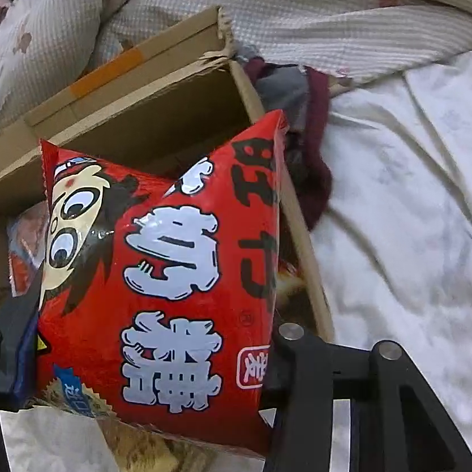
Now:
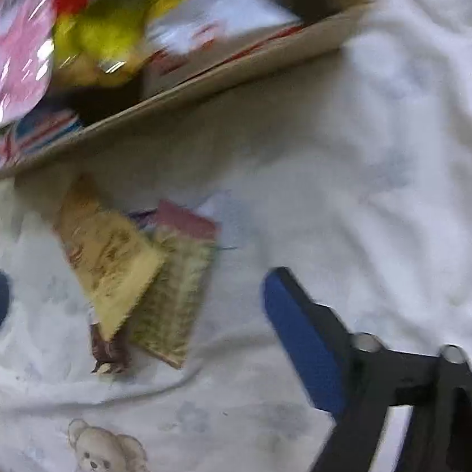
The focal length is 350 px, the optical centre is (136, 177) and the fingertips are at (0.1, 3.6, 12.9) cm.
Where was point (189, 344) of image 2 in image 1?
out of view
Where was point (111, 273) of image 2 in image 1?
[140, 462]
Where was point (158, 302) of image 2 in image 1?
out of view
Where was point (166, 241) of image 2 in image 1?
[181, 449]
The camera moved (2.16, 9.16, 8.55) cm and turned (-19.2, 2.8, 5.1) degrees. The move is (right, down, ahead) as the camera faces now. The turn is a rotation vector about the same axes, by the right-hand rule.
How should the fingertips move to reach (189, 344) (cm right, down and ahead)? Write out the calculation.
In image 1: out of view, so can't triangulate
Depth: about 17.8 cm
Right of the camera: about 2.9 cm
Down from the camera: about 9.4 cm
From the fingertips = (right, down, depth) - fingertips = (2.9, 9.4, 17.8) - (0.1, 3.6, 12.9) = (2.8, 5.8, 4.9) cm
Between the fingers? no
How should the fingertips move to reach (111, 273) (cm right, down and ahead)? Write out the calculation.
In image 1: (140, 462)
Lens distortion: too large to triangulate
Depth: about 18.0 cm
Right of the camera: about -1.4 cm
Down from the camera: about 5.1 cm
From the fingertips = (right, down, depth) - fingertips = (-1.4, 5.1, 18.0) - (0.1, 3.6, 12.9) = (-1.5, 1.5, 5.1) cm
Between the fingers? no
